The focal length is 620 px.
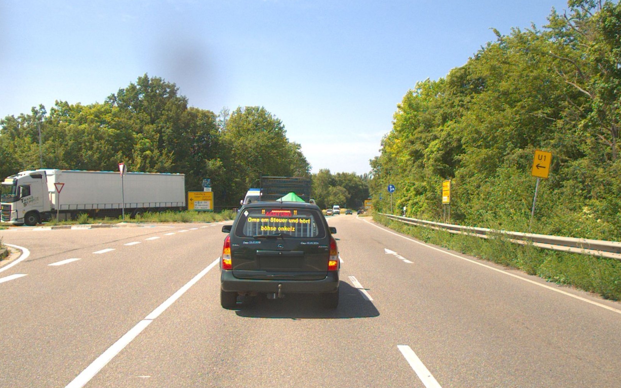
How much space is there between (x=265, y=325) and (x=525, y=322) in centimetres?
329

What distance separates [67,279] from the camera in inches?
443

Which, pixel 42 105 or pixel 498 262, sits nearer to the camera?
pixel 498 262

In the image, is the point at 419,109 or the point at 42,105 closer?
the point at 419,109

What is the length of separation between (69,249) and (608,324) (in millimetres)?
14066

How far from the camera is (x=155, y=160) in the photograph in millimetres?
64205

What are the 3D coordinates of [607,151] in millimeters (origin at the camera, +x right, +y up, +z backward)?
(11303, 1531, -23818)

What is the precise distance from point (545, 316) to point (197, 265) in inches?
308

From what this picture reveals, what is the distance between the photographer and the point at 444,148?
38459 mm

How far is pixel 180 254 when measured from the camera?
655 inches

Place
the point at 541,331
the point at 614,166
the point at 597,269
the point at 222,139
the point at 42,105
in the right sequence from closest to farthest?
the point at 541,331, the point at 597,269, the point at 614,166, the point at 42,105, the point at 222,139

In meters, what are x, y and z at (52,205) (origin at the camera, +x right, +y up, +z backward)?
(-19.16, -0.81, -45.74)

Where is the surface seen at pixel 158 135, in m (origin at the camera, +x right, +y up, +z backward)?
(-15.82, 5.80, -64.41)

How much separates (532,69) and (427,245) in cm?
816

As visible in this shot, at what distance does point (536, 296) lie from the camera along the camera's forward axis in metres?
10.2

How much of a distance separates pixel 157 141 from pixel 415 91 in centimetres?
3171

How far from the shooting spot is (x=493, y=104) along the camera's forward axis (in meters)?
30.7

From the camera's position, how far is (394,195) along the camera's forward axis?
5284 cm

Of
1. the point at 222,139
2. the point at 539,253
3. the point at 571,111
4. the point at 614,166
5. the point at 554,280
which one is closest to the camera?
the point at 554,280

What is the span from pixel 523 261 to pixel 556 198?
6.91 m

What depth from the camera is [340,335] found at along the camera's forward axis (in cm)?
694

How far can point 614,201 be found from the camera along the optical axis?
15.4 metres

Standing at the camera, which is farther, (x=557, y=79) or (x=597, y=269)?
(x=557, y=79)
